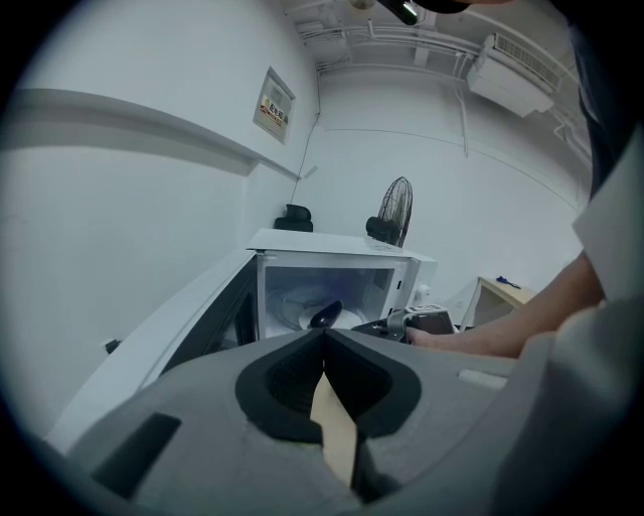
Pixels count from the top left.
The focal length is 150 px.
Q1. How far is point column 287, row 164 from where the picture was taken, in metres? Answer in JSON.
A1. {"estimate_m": 1.28}

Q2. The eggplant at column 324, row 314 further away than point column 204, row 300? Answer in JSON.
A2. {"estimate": true}

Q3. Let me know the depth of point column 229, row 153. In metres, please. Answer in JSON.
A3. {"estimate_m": 0.84}

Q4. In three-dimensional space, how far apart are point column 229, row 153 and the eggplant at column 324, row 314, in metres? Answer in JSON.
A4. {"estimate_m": 1.17}

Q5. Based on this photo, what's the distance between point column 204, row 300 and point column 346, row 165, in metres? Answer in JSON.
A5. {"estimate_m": 1.77}

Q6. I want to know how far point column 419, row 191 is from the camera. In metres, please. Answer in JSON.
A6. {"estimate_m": 1.35}

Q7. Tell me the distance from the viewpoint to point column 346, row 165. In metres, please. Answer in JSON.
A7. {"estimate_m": 1.50}

